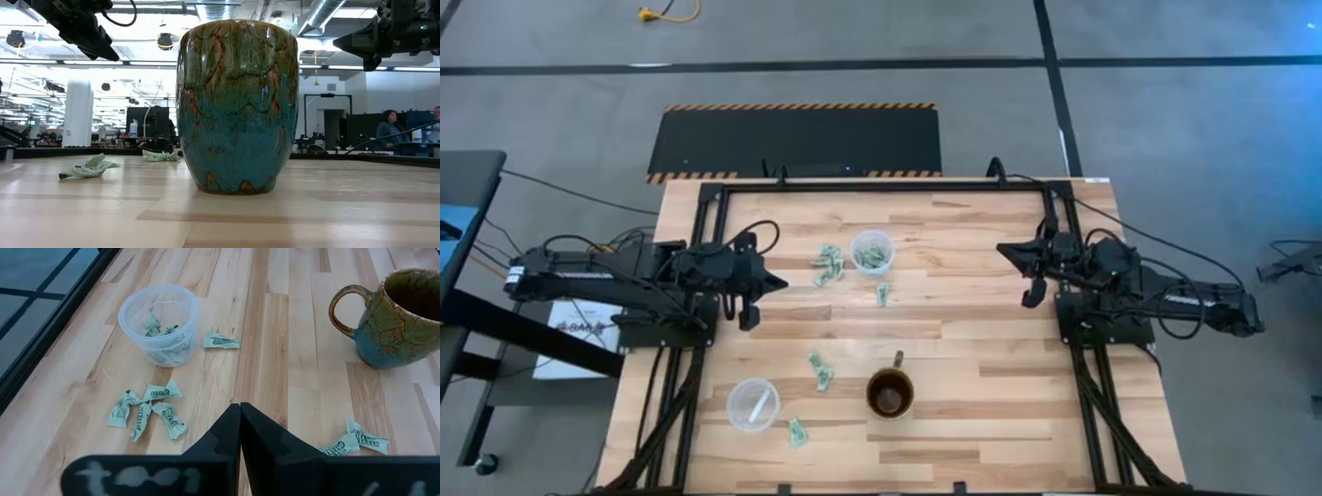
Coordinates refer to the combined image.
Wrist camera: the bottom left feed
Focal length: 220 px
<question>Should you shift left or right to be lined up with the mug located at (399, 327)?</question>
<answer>That's right.</answer>
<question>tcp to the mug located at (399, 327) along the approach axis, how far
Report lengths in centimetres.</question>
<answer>That'd be 16.0 centimetres.</answer>
